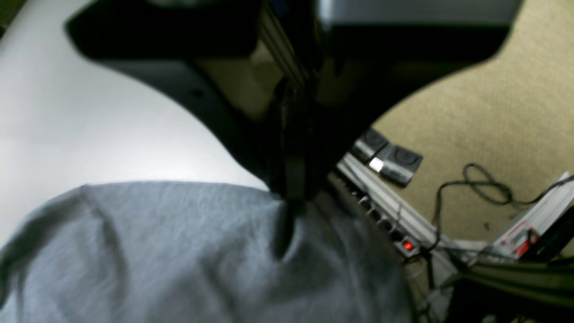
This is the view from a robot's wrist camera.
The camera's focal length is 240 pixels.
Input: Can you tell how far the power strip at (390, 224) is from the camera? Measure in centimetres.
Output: 74.3 cm
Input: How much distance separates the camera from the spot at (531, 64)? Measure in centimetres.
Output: 76.7 cm
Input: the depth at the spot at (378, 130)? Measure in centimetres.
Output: 87.8 cm
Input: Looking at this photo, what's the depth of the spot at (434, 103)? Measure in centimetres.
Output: 84.1 cm
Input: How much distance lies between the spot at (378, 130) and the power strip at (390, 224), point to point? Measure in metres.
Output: 0.336 m
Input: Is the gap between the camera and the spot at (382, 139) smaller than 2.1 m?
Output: Yes
